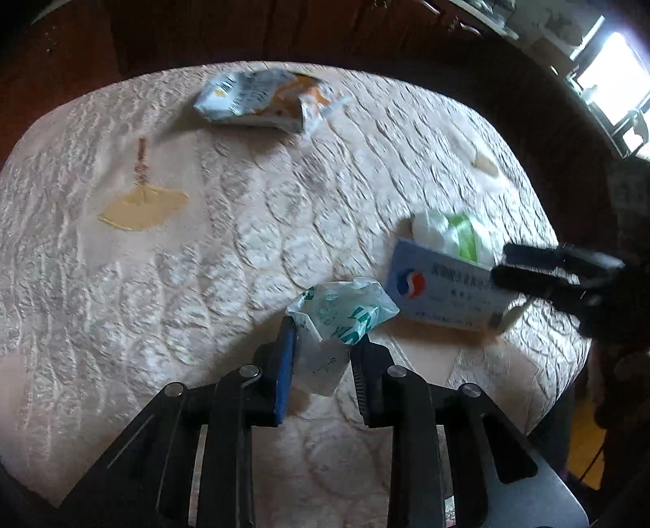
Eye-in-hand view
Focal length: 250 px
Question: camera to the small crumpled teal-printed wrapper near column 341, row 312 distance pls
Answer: 112 millimeters

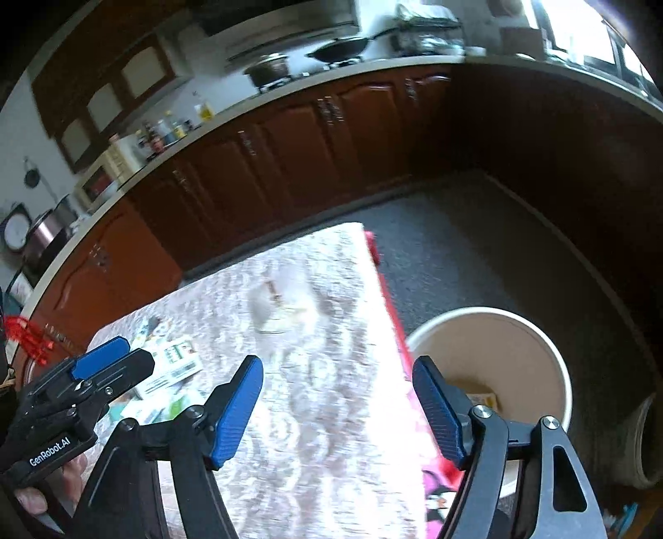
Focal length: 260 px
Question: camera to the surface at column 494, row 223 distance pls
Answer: 1046 millimeters

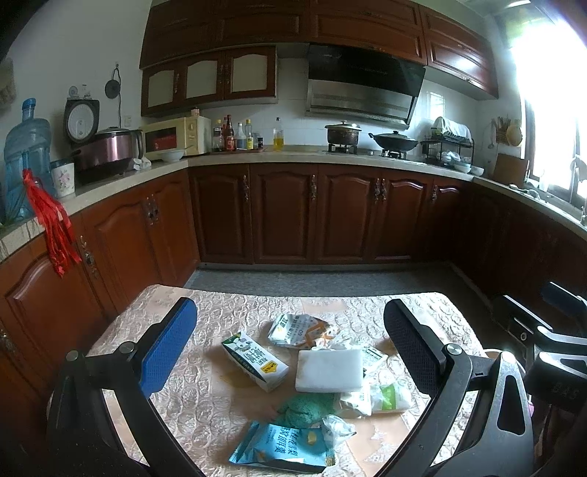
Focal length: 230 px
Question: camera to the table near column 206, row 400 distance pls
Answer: 273 millimeters

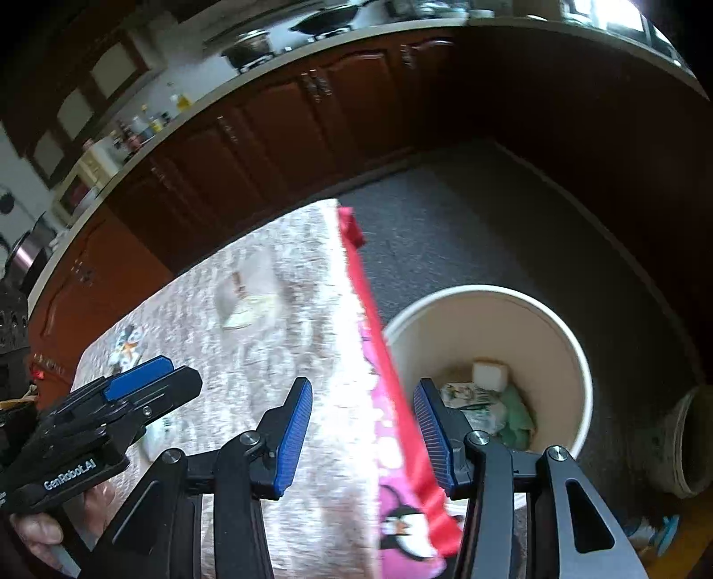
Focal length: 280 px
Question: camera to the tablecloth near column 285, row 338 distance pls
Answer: 262 millimeters

